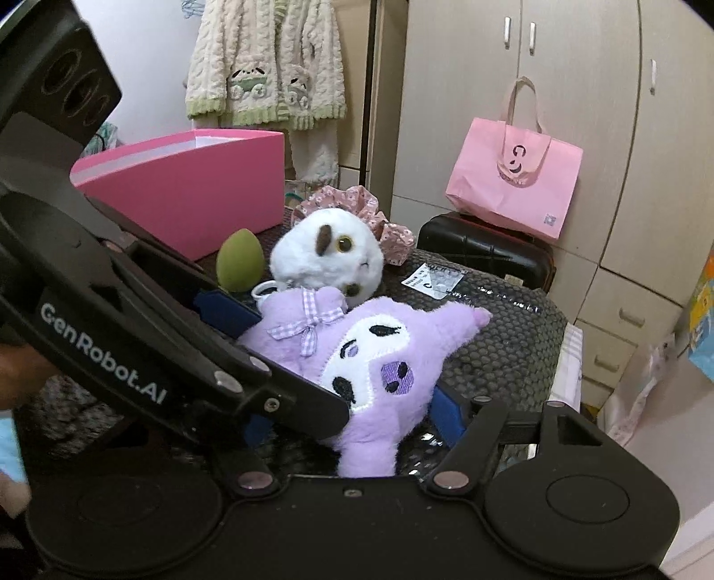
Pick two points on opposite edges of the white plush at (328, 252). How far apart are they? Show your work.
Real span ≈ 7.3 cm
Edges: (282, 237), (382, 270)
Span in the image = √((382 - 282)² + (270 - 237)²) = 105 px
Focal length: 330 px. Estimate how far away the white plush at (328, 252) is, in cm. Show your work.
Distance from the camera = focal length × real span / span in the image = 330 × 7.3 / 105 = 22.9 cm
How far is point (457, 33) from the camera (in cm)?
66.9
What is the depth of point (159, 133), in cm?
118.2
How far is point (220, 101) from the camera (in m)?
0.775
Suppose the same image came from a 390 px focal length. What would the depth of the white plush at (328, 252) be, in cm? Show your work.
Distance from the camera = focal length × real span / span in the image = 390 × 7.3 / 105 = 27.1 cm
